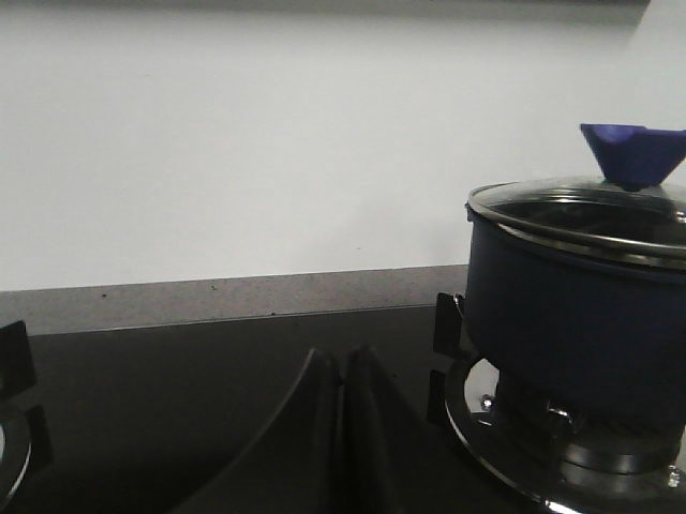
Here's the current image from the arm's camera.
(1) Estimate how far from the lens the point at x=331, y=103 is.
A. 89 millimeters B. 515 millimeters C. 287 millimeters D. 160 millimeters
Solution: B
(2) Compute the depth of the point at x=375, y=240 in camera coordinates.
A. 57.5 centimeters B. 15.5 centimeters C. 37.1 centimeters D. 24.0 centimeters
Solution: A
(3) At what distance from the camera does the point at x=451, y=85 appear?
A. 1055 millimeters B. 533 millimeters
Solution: B
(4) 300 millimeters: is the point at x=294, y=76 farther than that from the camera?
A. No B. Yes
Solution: B
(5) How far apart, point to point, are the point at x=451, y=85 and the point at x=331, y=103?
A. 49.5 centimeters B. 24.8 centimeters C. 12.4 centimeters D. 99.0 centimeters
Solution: C
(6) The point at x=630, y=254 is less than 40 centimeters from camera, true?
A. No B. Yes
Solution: B
